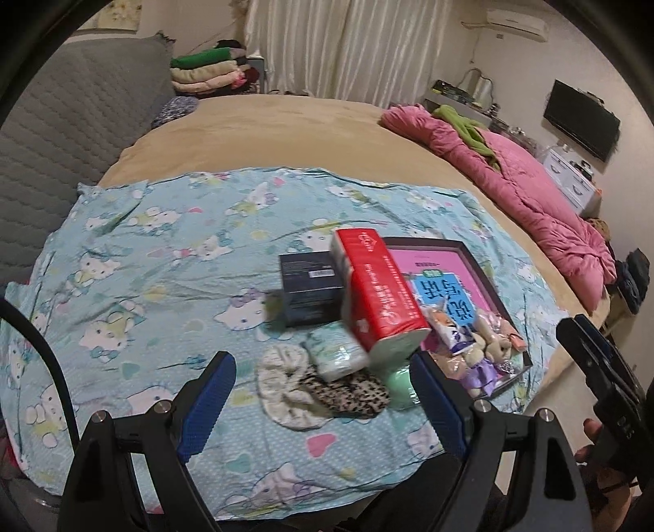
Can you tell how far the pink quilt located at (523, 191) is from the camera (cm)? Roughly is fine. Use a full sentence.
The camera sees the pink quilt located at (523, 191) at a depth of 72 centimeters.

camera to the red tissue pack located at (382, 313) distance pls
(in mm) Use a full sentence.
The distance between the lens and the red tissue pack located at (382, 313) is 273 millimeters.

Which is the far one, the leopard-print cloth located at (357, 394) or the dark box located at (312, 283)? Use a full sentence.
Of the leopard-print cloth located at (357, 394) and the dark box located at (312, 283), the more distant from the viewpoint is the dark box.

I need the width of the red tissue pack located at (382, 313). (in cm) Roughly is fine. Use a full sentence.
To grasp the red tissue pack located at (382, 313), the gripper must open about 9 centimeters.

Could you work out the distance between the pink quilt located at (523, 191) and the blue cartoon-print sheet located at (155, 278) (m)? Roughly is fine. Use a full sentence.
Measured point to point, the pink quilt located at (523, 191) and the blue cartoon-print sheet located at (155, 278) are 1.20 meters apart.

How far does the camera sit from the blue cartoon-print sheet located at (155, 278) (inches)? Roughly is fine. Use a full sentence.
The blue cartoon-print sheet located at (155, 278) has a depth from the camera of 14 inches.

